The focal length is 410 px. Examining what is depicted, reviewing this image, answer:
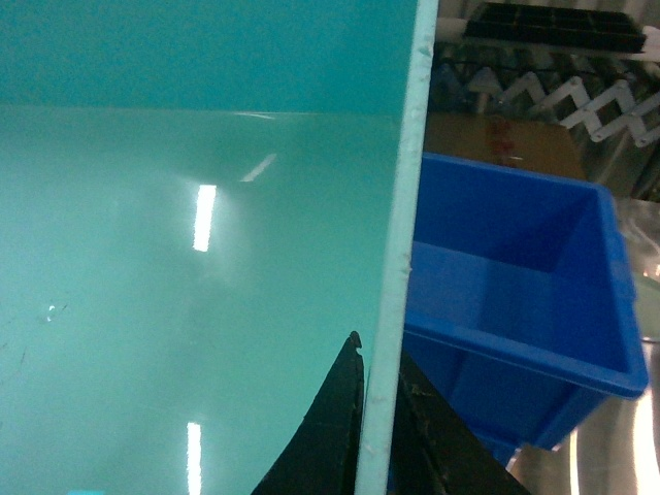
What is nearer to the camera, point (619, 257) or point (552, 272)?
point (619, 257)

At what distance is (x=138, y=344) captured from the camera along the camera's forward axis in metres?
0.168

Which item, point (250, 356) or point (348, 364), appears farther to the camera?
point (250, 356)

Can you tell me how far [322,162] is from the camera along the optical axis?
0.582 feet

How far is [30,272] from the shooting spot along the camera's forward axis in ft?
0.607

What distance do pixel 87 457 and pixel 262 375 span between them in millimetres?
73

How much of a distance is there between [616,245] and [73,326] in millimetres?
529

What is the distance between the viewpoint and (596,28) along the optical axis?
46.11 inches

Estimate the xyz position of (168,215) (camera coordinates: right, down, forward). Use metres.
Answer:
(-0.074, -0.018, 0.183)

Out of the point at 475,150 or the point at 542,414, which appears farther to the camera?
the point at 475,150

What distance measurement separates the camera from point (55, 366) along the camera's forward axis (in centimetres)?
17.0

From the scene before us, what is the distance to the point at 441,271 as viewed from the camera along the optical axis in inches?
27.24

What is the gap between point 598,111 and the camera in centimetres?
112.0

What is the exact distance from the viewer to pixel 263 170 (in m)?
0.181

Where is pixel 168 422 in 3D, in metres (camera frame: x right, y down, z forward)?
(-0.062, 0.062, 0.156)

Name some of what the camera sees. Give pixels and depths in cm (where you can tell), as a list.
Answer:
- brown cardboard box [495, 144]: 104.9 cm
- black tray [556, 26]

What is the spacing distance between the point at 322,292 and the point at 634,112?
50.71 inches

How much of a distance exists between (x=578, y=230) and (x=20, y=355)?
65.2 cm
